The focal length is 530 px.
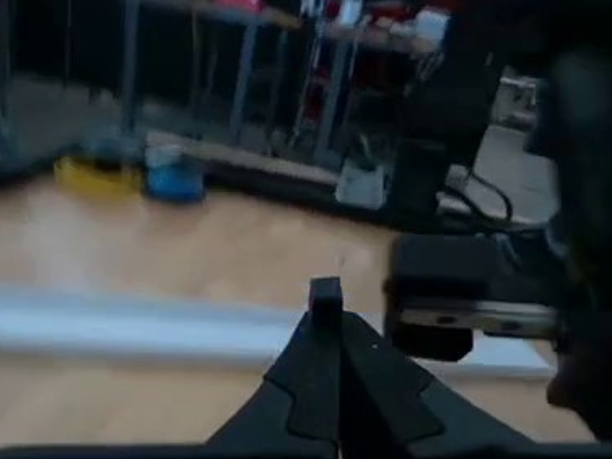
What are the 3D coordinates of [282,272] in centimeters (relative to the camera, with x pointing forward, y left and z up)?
(41.1, 1.9, -3.4)

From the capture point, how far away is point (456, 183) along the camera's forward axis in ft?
1.808

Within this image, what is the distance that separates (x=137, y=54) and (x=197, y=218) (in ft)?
7.744

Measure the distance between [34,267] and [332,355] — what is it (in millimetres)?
318

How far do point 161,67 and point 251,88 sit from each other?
1.181 m

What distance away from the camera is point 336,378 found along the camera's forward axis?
7.5cm

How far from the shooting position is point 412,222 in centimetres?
55.5

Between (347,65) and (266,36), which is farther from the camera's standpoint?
(266,36)

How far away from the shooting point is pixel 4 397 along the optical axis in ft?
0.751

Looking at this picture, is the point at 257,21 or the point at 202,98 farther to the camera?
the point at 202,98

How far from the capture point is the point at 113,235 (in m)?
0.415

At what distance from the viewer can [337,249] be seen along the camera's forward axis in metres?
0.478

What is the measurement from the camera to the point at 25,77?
4.351 meters

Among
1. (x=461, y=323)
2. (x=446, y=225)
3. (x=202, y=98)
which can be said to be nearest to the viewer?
(x=461, y=323)

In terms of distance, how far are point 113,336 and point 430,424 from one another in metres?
0.255

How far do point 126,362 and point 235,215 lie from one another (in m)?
0.254

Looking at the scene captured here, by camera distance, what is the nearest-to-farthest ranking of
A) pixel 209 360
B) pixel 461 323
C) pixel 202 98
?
pixel 461 323, pixel 209 360, pixel 202 98

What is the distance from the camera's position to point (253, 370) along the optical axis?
0.939 ft

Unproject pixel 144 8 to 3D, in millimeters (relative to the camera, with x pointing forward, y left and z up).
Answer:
(2487, 765, 1039)

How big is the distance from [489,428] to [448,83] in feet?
1.543

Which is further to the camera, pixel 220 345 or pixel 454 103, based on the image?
pixel 454 103

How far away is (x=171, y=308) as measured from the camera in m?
0.322

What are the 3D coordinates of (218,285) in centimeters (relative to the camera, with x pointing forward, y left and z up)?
(36.9, 6.2, -4.0)
